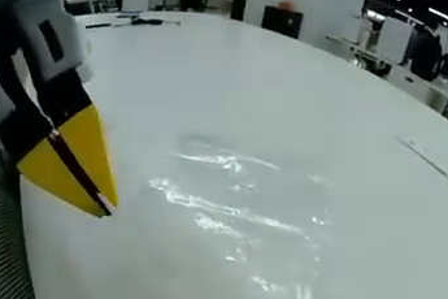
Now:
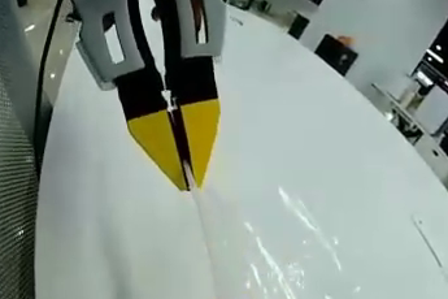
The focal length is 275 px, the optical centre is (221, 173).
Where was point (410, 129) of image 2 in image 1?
[379, 66]
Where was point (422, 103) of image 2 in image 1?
[380, 37]
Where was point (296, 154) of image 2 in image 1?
[262, 120]
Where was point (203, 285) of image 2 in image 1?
[200, 266]
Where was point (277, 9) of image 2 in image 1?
[213, 0]
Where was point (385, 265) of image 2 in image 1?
[386, 194]
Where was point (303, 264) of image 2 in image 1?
[298, 217]
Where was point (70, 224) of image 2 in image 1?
[61, 250]
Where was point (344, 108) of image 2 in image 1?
[302, 66]
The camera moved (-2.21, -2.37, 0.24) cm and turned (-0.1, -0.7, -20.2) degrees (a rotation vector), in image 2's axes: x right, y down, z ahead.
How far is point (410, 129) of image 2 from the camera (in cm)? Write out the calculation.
In image 1: (379, 66)
Lens distortion: too large to triangulate
Estimated depth: about 293.7 cm
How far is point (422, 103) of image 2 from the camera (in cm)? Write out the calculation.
In image 1: (380, 37)
Lens distortion: too large to triangulate
Estimated depth: about 206.5 cm
